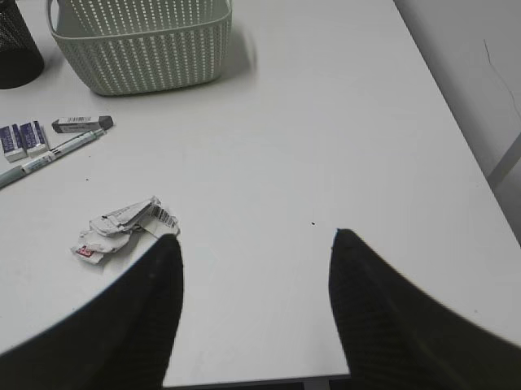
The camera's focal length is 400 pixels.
Tell me the gap between the fingertips and the pen at pixel <24, 170>. Tell me briefly.

38.7 cm in a straight line.

